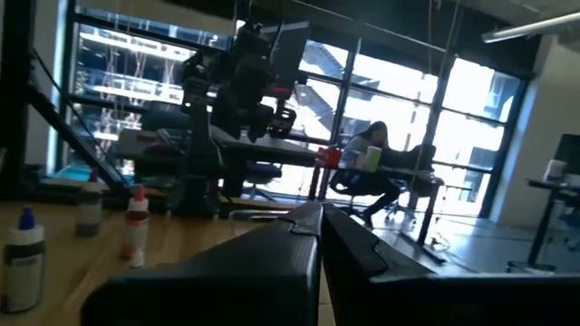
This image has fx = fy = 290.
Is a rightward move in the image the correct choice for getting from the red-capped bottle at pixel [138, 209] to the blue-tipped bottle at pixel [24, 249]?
No.
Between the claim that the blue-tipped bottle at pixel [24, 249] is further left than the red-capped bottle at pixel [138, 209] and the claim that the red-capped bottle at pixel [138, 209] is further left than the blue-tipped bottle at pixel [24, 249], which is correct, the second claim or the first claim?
The first claim.
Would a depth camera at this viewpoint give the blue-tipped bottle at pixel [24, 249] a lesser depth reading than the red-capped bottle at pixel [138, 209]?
Yes.
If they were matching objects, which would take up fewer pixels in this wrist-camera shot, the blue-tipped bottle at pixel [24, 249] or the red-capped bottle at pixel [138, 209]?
The red-capped bottle.
